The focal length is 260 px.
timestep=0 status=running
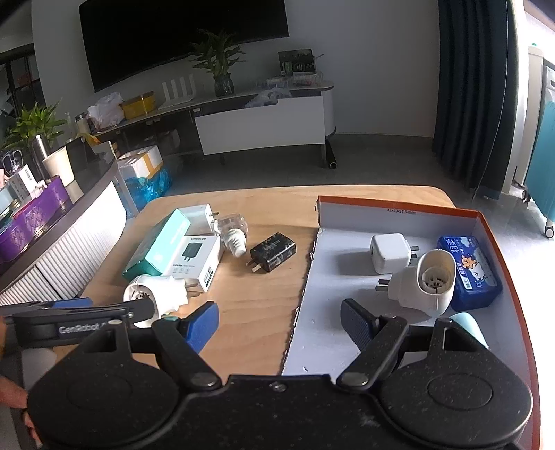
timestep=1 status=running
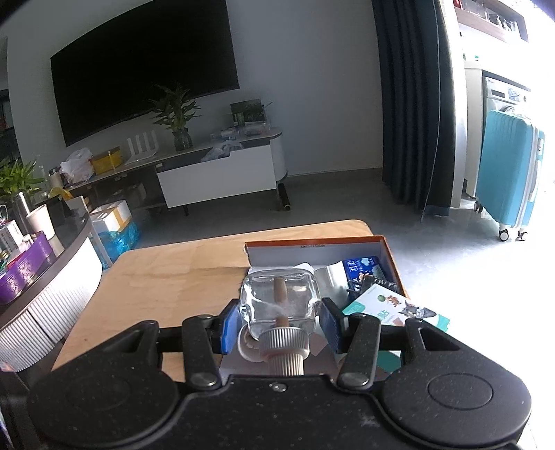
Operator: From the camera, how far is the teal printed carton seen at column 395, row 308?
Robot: 21.4 cm
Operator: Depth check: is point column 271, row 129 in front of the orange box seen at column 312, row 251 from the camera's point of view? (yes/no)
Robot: no
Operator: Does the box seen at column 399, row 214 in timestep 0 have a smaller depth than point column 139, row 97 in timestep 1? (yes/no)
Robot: yes
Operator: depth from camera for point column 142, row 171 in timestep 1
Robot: 139.9 cm
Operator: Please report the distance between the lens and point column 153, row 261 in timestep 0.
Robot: 25.2 cm
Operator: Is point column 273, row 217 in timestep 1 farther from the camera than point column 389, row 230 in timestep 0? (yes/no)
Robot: yes
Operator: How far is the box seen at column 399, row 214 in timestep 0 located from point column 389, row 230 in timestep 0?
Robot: 2.5 cm
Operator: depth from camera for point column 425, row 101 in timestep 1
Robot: 87.6 cm
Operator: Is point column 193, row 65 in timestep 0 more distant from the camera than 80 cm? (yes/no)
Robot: yes
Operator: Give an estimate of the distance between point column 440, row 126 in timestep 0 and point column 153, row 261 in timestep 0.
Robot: 145.7 cm
